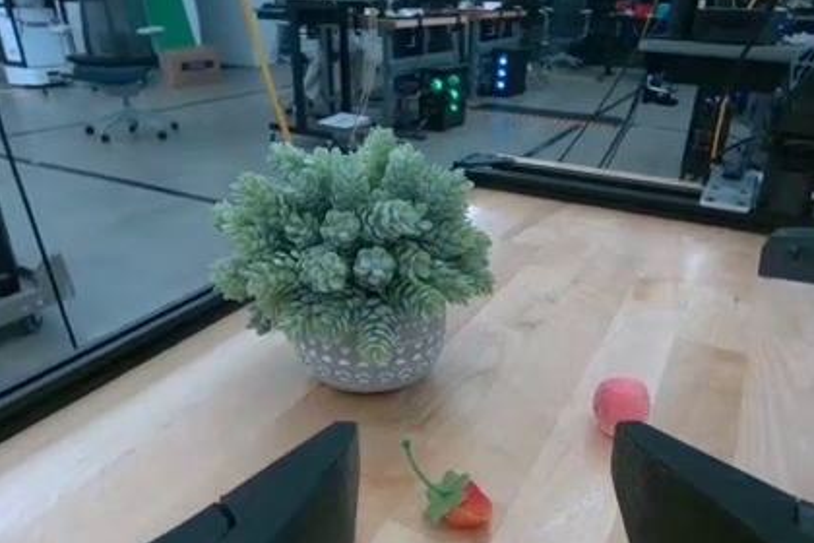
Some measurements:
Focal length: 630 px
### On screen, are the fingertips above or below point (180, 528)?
Above

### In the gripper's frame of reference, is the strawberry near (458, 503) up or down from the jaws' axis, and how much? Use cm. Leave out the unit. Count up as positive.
-10.5

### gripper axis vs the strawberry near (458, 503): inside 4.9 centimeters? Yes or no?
No

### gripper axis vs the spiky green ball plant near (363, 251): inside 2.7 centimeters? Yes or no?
No

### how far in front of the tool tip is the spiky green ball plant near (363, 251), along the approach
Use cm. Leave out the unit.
20.3

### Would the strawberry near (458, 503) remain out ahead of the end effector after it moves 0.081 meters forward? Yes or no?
Yes

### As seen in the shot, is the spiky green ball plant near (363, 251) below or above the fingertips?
Above

